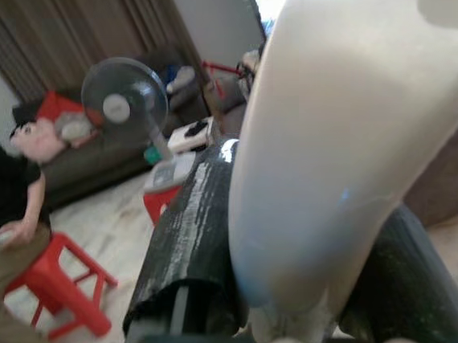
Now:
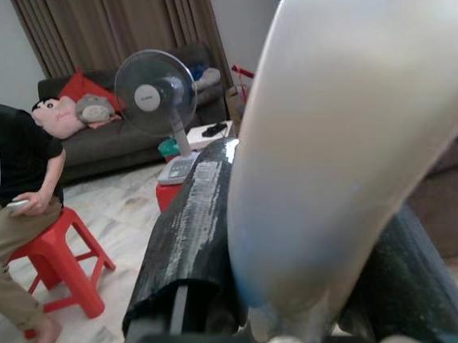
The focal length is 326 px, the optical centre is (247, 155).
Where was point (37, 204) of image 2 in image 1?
[23, 233]
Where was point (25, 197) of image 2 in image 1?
[8, 228]
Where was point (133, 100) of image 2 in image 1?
[103, 113]
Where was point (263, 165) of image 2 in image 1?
moved
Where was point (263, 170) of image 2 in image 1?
moved
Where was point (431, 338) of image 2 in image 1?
on the gripper
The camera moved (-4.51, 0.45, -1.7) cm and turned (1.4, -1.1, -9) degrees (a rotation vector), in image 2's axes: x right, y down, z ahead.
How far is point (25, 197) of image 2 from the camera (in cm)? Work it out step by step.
Match in image 1: (8, 228)
Lens distortion: small
Without the rotation = (8, 228) rotated by (-1.4, 1.1, 9) degrees = (8, 198)
Parallax in x = 8 − 25 = -17 px
Pixels from centre = 8 − 247 = -239 px
Depth = (focal length × move right − pixels from centre × move ahead) ÷ parallax = (326 × (-4.51) − (-239) × (-1.7)) ÷ (-17) = (-1470.26 − 406.3) ÷ (-17) = -1876.56 ÷ (-17) = 110.4 cm
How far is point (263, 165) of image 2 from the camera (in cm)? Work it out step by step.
Match in image 1: it moved, so can't triangulate
Depth ≈ 6.9 cm
